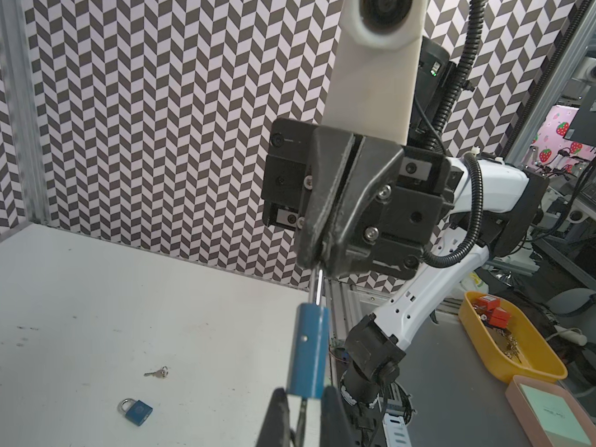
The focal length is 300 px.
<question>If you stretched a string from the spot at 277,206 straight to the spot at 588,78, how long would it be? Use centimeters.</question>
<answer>71.2</answer>
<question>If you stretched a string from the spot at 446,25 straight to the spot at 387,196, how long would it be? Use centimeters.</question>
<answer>58.4</answer>
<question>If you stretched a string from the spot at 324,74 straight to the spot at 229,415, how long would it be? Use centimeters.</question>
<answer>59.6</answer>
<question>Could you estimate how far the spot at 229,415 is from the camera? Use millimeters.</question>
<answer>449</answer>
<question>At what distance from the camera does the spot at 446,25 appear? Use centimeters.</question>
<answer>57.8</answer>
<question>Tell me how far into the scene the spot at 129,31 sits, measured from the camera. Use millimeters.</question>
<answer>587</answer>
